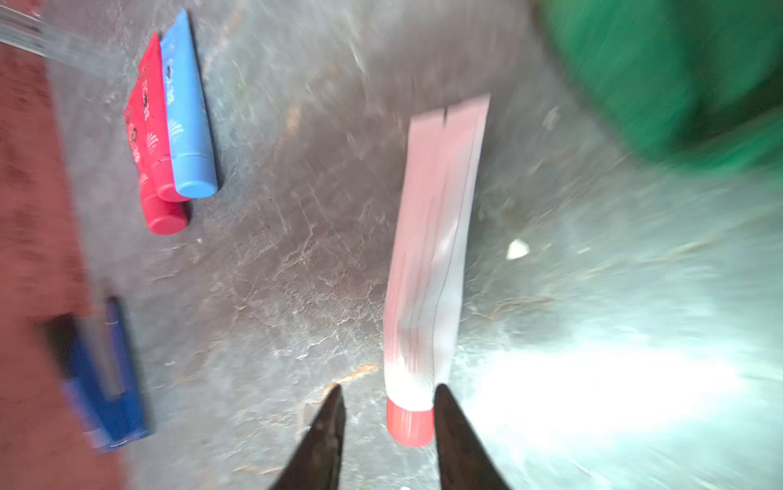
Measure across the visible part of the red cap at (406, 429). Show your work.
True span ~ 1.7 cm
Opposite edges: (403, 444), (411, 411)
Apparent span = sqrt((411 - 403)**2 + (444 - 411)**2) = 34 px
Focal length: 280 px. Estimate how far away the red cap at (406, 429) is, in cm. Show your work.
Distance from the camera = focal length * true span / apparent span = 280 * 1.7 / 34 = 14.0 cm
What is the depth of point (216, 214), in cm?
24.3
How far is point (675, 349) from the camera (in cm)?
11.6
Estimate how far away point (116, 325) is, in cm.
32.2
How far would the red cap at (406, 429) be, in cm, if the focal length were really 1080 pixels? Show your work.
Distance from the camera = focal length * true span / apparent span = 1080 * 1.7 / 34 = 54.0 cm
